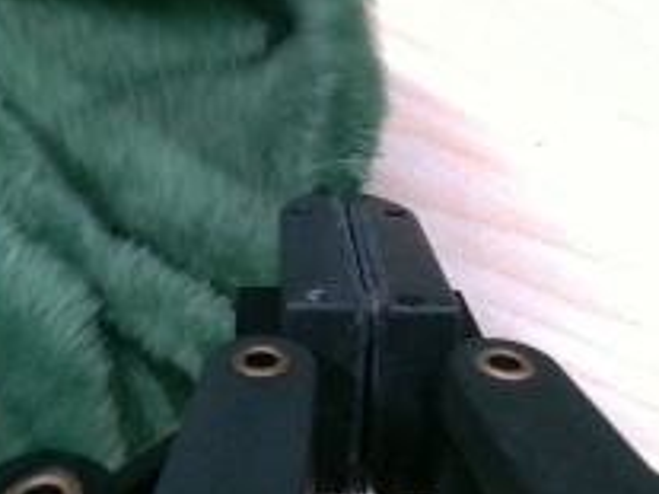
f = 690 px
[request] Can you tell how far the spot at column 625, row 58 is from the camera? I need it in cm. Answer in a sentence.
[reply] The spot at column 625, row 58 has a depth from the camera of 21.7 centimeters.
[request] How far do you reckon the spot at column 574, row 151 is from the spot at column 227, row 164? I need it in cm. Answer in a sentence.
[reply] The real-world distance between the spot at column 574, row 151 and the spot at column 227, row 164 is approximately 10.9 centimeters.
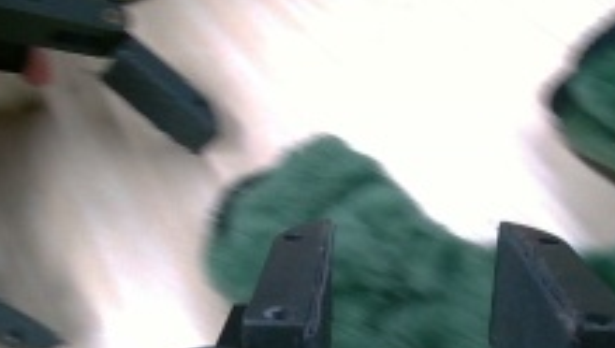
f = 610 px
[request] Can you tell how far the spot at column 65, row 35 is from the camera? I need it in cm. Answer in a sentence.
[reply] The spot at column 65, row 35 has a depth from the camera of 20.1 centimeters.
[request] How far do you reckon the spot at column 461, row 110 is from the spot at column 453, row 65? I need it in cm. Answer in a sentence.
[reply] The real-world distance between the spot at column 461, row 110 and the spot at column 453, row 65 is approximately 2.3 centimeters.
